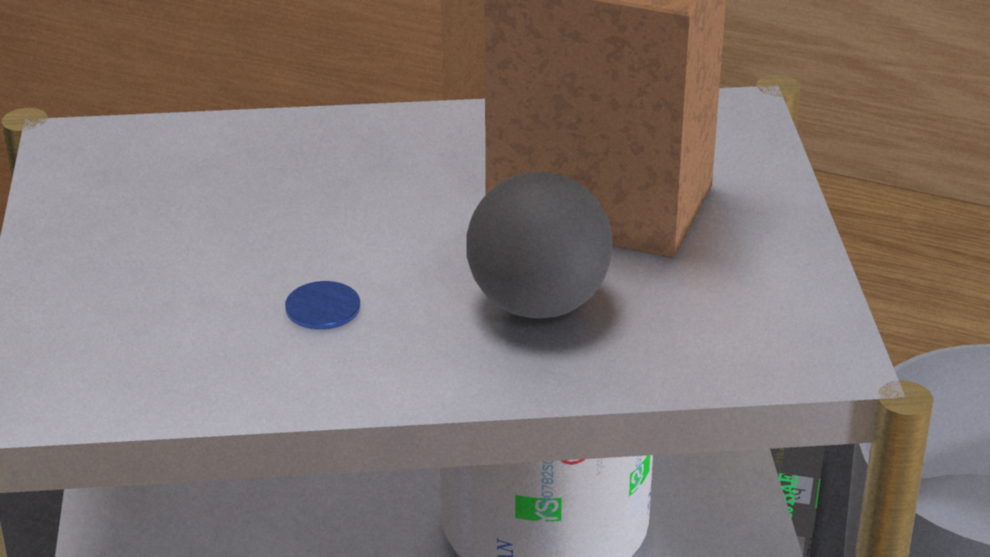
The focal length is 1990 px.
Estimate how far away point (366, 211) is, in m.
0.635
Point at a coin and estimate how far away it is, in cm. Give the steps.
Position in the image: (322, 305)
Edges: (285, 305), (360, 305)
Size in pixels = 360 - 285 = 75 px
True size ≈ 2.2 cm
Depth = focal length * true size / size in pixels = 1990 * 2.2 / 75 = 58.4 cm
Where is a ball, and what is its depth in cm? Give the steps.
Position in the image: (539, 244)
Edges: (466, 244), (612, 244)
Size in pixels = 612 - 466 = 146 px
True size ≈ 4.2 cm
Depth = focal length * true size / size in pixels = 1990 * 4.2 / 146 = 57.2 cm
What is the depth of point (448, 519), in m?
0.692
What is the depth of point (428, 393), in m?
0.559
